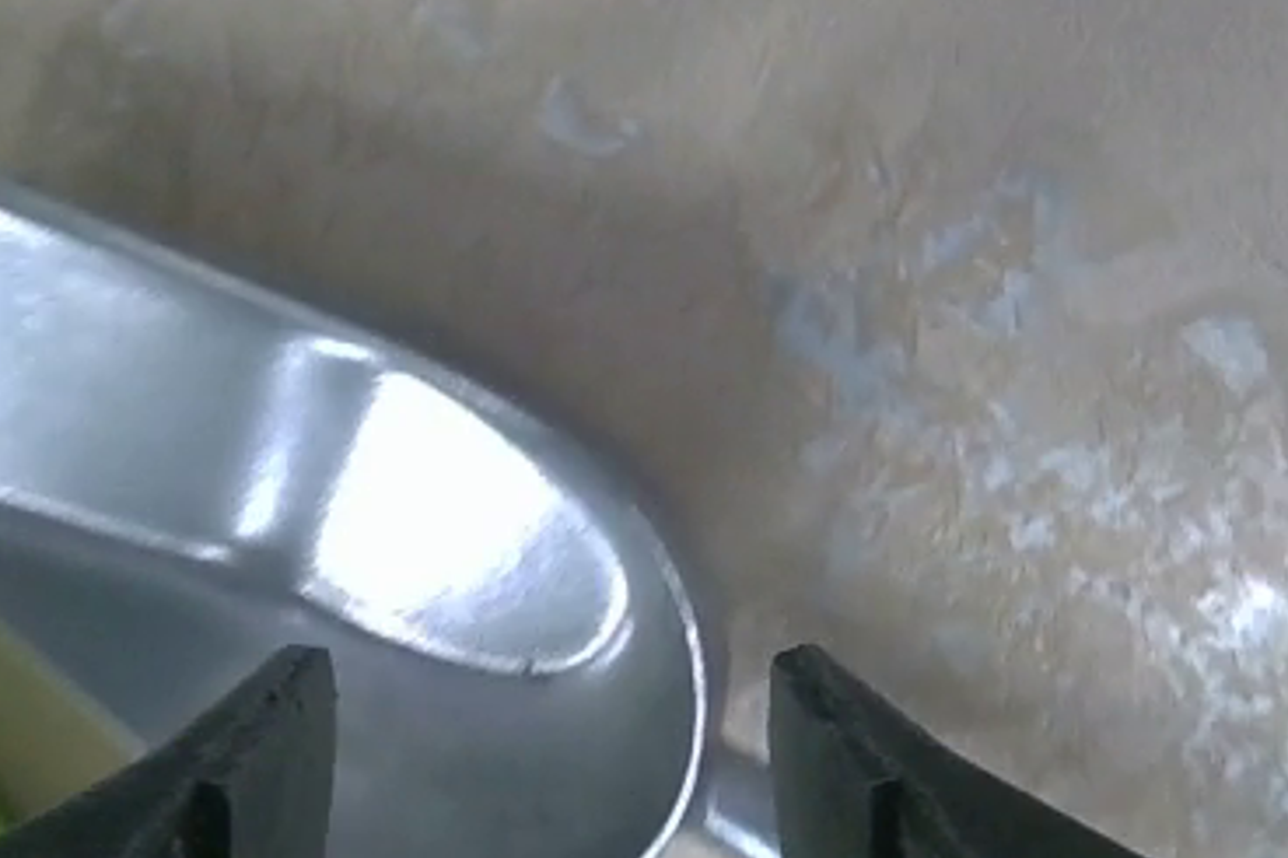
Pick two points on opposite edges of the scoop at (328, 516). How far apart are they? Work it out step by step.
True span ≈ 7.2 cm
Edges: (143, 741), (451, 368)
Span in pixels = √((451 - 143)² + (741 - 368)²) = 484 px
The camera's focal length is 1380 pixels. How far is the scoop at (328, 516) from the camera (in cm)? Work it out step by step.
Distance = focal length × true span / span in pixels = 1380 × 7.2 / 484 = 20.5 cm
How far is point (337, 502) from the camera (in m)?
0.22
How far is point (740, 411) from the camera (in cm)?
20.1
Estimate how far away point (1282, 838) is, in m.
0.20
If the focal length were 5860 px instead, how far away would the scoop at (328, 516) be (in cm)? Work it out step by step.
Distance = focal length × true span / span in pixels = 5860 × 7.2 / 484 = 87.2 cm
